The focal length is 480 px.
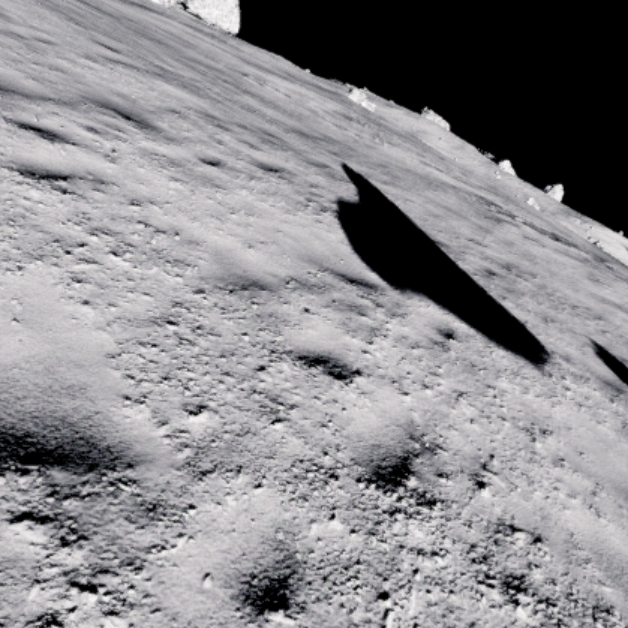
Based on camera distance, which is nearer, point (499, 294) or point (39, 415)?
point (39, 415)

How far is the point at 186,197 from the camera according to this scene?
5579 mm

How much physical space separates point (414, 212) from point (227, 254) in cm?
709

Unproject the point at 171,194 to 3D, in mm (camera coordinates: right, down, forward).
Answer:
(-1687, -1426, 5447)

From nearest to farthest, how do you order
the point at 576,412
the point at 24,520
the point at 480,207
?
the point at 24,520, the point at 576,412, the point at 480,207

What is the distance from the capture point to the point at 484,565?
3347 mm

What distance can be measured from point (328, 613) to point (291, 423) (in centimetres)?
120

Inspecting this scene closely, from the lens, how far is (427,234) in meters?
9.75

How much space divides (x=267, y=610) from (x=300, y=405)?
147 centimetres

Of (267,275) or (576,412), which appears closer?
(267,275)

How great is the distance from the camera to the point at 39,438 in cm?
246

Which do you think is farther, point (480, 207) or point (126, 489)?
point (480, 207)

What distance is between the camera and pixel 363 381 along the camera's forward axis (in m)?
4.34

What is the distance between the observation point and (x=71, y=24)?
9521 millimetres

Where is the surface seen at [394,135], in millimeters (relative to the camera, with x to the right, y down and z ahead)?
(3579, -8088, 21253)

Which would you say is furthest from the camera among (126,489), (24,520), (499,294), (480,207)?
(480,207)

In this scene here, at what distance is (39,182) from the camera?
14.1 feet

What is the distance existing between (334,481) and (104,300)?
209 cm

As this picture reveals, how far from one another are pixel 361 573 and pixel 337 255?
421cm

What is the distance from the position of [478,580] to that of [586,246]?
20544 millimetres

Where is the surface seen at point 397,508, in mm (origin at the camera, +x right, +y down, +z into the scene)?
(544, 1279, 3353)

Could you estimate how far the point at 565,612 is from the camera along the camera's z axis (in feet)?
11.1

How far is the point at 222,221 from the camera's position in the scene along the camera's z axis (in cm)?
553
